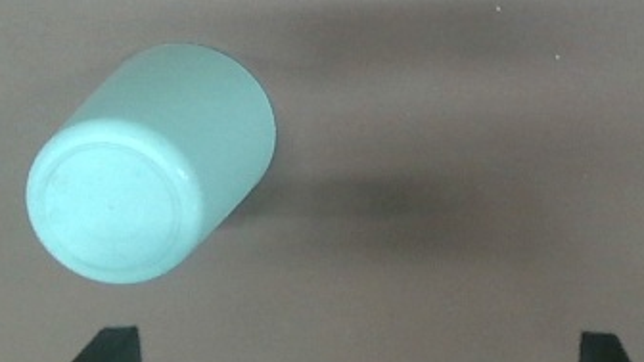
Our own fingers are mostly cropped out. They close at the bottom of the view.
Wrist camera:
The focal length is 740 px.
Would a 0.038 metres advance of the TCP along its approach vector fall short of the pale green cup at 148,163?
Yes
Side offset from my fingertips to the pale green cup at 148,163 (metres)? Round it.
Left 0.07 metres
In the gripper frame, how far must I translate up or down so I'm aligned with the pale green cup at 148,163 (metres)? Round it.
Up 0.03 metres
